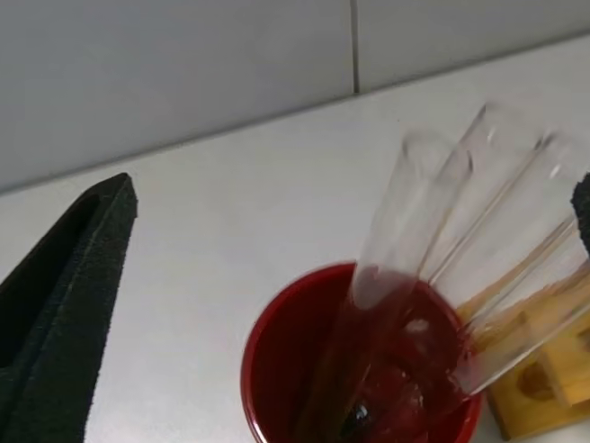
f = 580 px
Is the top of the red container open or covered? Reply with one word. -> Open
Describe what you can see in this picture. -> Several clear tubes lean inside a round red container on a pale surface. A yellowish block with holes sits beside it at the lower right, and a light grey panelled surface runs along the back. Dark gripper fingers show at the left and right edges.
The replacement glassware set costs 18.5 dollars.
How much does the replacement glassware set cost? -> The replacement glassware set costs 18.5 dollars.
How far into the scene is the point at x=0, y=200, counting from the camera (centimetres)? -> roughly 37 centimetres
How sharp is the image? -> Somewhat blurry
